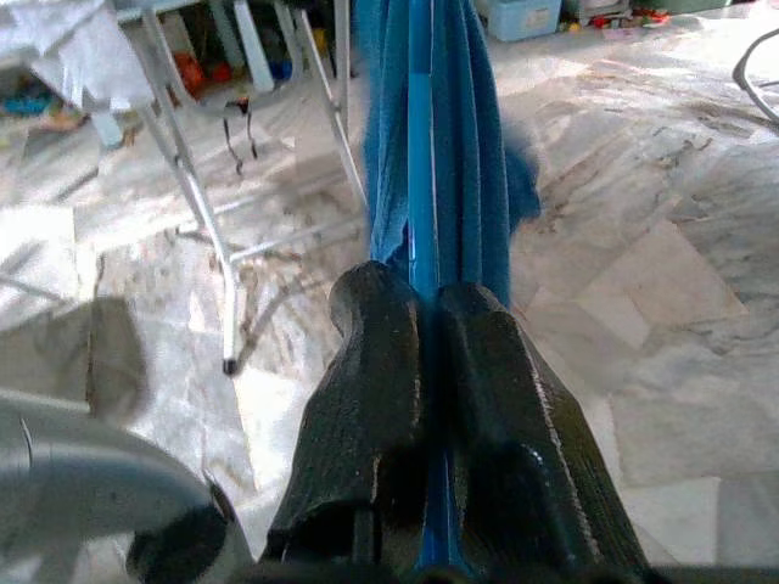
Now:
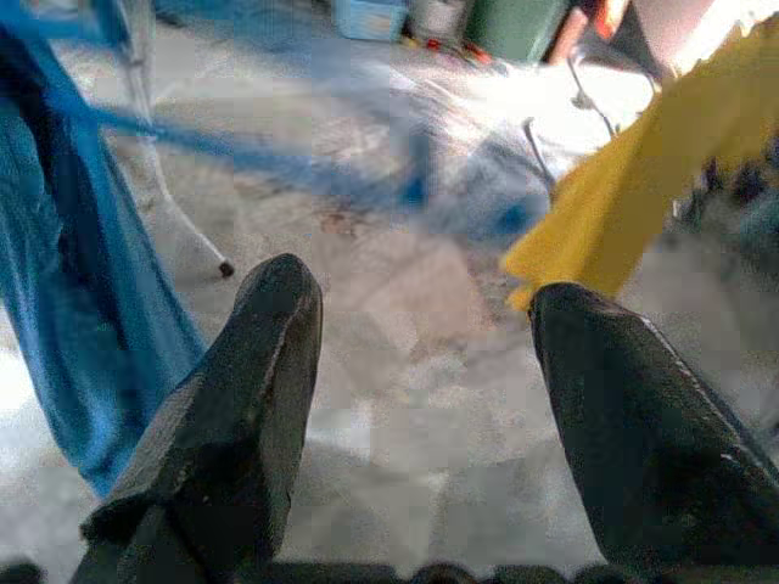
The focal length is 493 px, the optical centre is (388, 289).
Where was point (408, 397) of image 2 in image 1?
[650, 392]
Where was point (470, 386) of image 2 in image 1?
[727, 376]
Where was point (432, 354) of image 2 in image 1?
[670, 344]
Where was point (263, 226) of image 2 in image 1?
hidden
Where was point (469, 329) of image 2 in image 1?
[710, 312]
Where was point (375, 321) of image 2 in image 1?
[595, 315]
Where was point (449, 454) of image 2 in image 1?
[717, 455]
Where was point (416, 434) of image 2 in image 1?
[669, 433]
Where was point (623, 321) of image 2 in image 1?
on the gripper
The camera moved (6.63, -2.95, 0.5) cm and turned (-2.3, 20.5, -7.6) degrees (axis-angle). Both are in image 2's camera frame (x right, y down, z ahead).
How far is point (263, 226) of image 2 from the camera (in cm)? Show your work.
Match in image 1: hidden, so can't triangulate
Depth by eye ≈ 119.9 cm
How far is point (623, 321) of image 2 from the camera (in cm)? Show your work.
Match in image 1: it moves with the camera, so can't triangulate
Depth by eye ≈ 7.6 cm
